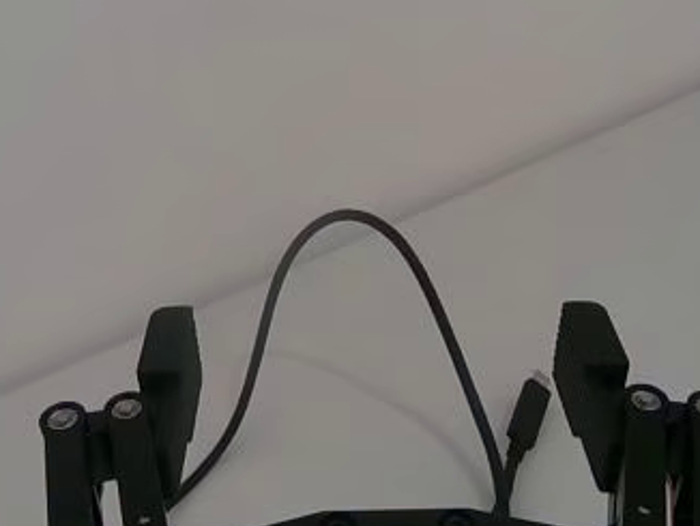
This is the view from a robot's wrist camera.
In the real scene, the surface at column 74, row 18 and the surface at column 653, row 447 are separated by 32 centimetres, point to point.
Along the camera's viewing axis, the surface at column 492, row 325 is 43 centimetres out.
The distance between the lens and the surface at column 74, row 18 is 38 centimetres.
Taking depth into account, the surface at column 516, row 466 and the surface at column 621, row 86 are 34 centimetres apart.
As for the surface at column 269, row 245 and the surface at column 621, row 86, the farther away is the surface at column 621, row 86.
Comparing how far the surface at column 653, row 447 and the surface at column 529, row 273 are from the camera, the nearer is the surface at column 653, row 447.
